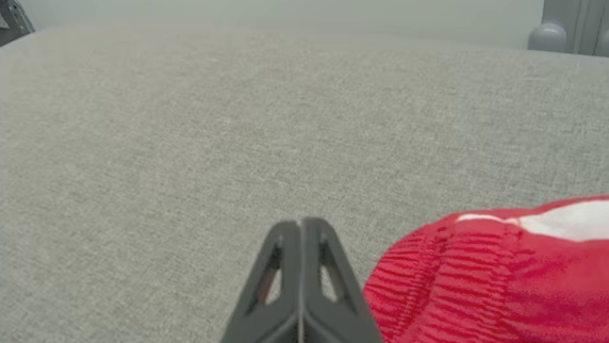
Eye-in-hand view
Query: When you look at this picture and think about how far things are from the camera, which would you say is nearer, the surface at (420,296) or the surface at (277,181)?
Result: surface at (420,296)
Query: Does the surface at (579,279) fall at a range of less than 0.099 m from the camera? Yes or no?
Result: no
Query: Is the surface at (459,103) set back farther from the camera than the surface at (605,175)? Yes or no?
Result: yes
